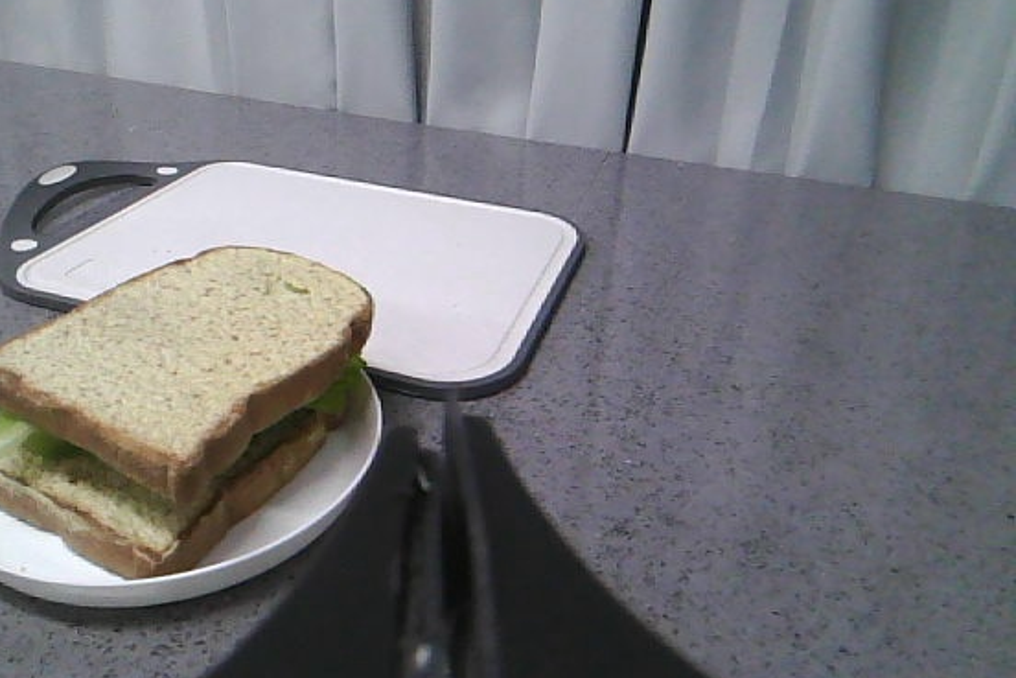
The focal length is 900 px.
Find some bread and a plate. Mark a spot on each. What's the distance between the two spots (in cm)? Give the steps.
Bread: at (159, 376), depth ~ 34.5 cm
Plate: at (28, 559), depth ~ 33.8 cm
Gap across the image ~ 8.0 cm
Depth gap = 34.5 - 33.8 = 0.7 cm
Total distance = sqrt(gap across the image**2 + depth gap**2) = sqrt(8.0**2 + 0.7**2) = 8.0 cm
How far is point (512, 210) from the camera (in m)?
0.654
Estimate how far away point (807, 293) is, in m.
0.569
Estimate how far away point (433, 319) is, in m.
0.506
